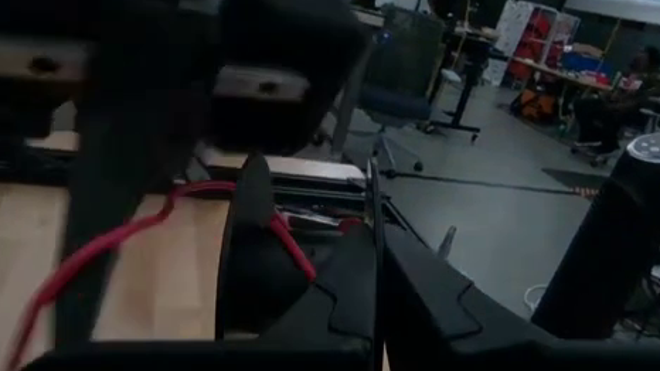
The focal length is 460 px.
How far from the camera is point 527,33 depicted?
5033mm

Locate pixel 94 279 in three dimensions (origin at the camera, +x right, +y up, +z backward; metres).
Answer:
(-0.045, -0.018, -0.088)

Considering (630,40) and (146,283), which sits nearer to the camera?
(146,283)

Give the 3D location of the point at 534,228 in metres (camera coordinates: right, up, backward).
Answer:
(1.303, -0.274, -2.933)

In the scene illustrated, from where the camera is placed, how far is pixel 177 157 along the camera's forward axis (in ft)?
0.46

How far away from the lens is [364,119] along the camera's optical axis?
3606mm

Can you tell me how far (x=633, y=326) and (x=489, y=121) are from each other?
3404mm

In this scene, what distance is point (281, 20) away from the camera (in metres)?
0.12

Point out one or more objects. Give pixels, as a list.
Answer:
- red strand (89,251)

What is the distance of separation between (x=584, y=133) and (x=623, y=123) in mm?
348

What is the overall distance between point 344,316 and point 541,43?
567.4 centimetres

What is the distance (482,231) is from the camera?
106.59 inches

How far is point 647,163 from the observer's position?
0.80 meters

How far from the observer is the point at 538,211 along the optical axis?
320.9 centimetres

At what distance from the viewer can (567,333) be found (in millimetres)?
957

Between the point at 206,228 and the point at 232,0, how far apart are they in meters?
0.49

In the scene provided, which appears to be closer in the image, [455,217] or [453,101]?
[455,217]

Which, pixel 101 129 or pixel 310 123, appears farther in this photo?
pixel 310 123
